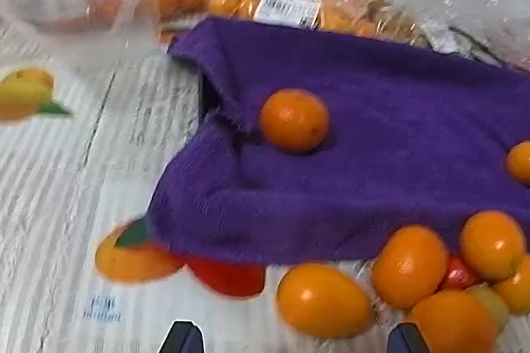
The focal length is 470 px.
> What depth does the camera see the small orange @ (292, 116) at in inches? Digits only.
10.7
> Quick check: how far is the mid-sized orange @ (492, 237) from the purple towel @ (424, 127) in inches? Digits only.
6.2
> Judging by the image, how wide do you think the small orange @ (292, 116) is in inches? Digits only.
1.6
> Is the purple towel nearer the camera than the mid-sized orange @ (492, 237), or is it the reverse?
mid-sized orange
